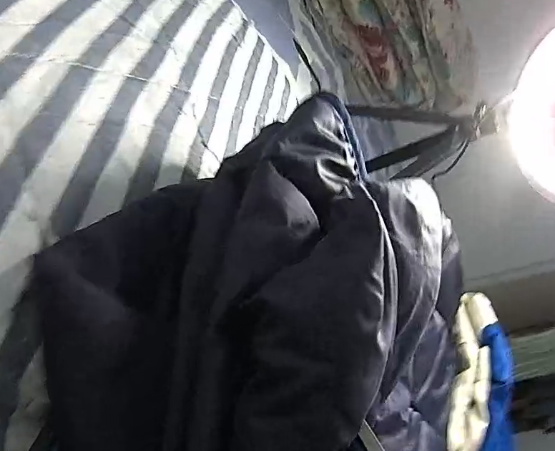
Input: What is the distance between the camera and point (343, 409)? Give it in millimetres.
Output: Its depth is about 92 mm.
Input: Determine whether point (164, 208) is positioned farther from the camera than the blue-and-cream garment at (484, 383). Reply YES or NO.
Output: NO
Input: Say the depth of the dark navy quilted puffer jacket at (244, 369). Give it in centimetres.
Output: The dark navy quilted puffer jacket at (244, 369) sits about 10.2 cm away.
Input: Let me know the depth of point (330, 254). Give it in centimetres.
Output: Maybe 10.8 cm.
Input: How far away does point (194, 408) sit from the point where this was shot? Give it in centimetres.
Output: Its depth is about 9.8 cm.
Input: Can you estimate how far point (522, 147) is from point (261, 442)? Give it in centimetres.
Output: Estimated: 45.6 cm.
